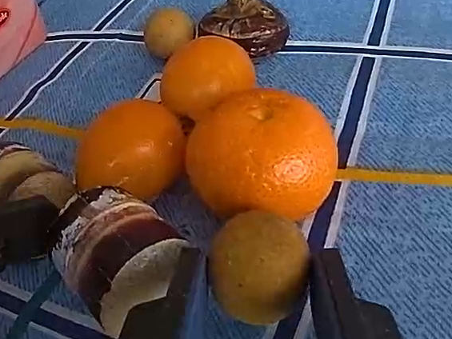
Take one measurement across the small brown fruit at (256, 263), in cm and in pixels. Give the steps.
Actual span ≈ 2.8 cm
Opposite edges: (245, 323), (267, 212)
Span in the image = √((267 - 245)² + (323 - 212)²) = 113 px
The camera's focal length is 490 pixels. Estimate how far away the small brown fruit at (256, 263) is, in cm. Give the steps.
Distance from the camera = focal length · actual span / span in the image = 490 · 2.8 / 113 = 12.1 cm
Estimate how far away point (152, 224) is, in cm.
12.7
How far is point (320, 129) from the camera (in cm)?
14.5
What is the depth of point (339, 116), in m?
0.189
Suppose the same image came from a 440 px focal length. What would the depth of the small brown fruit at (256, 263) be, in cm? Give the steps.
Distance from the camera = focal length · actual span / span in the image = 440 · 2.8 / 113 = 10.9 cm
